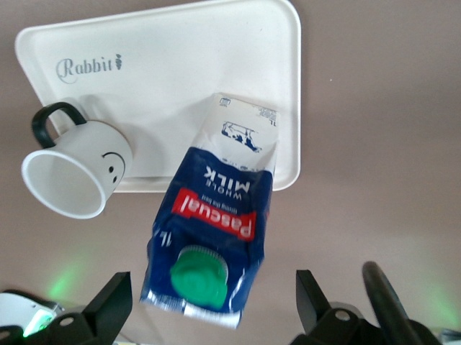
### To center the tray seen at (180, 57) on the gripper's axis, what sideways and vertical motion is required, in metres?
Left: 0.042 m, then up: 0.166 m

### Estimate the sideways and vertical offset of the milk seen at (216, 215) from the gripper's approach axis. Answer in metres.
Right: 0.001 m, then up: 0.029 m

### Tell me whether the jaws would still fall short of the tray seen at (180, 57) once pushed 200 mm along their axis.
Nope

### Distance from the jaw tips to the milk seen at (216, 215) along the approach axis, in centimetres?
About 2.3 cm

